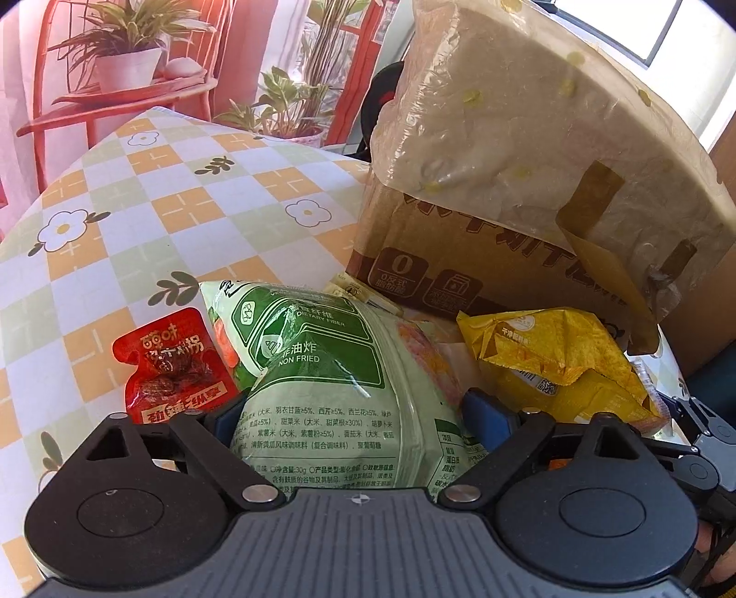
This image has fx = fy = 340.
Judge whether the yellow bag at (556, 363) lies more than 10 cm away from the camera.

Yes.

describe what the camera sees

A black gripper is at a green snack bag on a checked, flowery tabletop, with a red packet, a yellow bag and a cardboard box nearby, and a pink backdrop with plants behind.

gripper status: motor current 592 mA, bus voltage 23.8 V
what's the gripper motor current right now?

The motor current is 592 mA.

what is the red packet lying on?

It's lying on the checked, flower-patterned table surface.

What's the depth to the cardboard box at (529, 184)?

17.4 cm.

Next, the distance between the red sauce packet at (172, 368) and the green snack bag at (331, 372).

12.2 cm.

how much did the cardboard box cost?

Can't tell the box's price from the photo.

